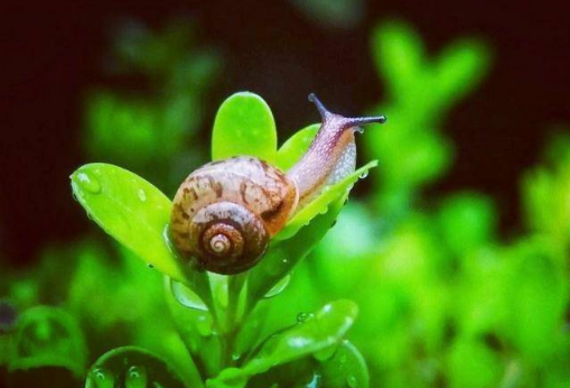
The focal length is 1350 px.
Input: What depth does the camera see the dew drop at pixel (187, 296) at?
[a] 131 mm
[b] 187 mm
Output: a
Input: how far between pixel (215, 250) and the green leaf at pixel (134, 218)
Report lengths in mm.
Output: 9 mm
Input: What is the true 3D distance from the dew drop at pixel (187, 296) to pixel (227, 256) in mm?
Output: 7 mm
